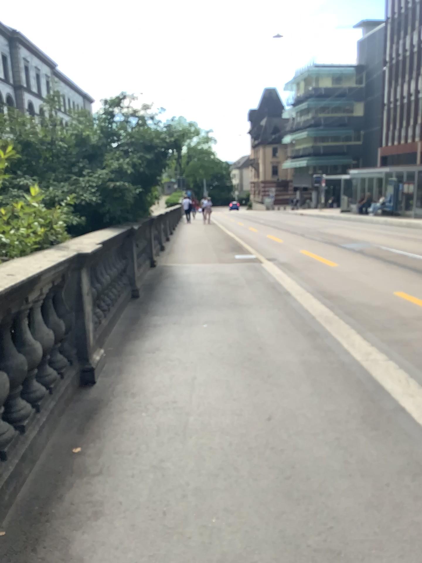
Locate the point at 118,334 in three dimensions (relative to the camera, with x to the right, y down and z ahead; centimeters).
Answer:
(-95, 61, 480)

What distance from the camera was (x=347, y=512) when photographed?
2.09m

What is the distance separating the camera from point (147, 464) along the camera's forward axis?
249cm

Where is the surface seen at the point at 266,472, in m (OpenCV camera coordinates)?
(0.29, 1.02, 2.40)

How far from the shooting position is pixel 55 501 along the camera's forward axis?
2.19 m

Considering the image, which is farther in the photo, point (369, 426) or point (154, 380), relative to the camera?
point (154, 380)

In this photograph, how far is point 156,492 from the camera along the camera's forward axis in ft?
7.35

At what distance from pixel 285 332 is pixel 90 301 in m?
2.01

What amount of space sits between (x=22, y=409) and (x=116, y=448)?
23.0 inches

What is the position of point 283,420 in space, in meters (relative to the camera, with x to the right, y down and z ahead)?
(0.47, 0.92, 2.96)

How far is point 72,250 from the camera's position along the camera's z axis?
3.38 metres

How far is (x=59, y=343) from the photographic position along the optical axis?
318 cm

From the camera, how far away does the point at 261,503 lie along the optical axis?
215 centimetres

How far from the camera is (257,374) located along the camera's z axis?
12.2 ft

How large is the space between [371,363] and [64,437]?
8.36 feet

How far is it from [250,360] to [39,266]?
6.60 ft

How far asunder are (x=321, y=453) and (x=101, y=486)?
1.19 m

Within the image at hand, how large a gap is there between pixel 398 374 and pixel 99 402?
7.69 ft

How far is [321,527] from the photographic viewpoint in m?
1.99
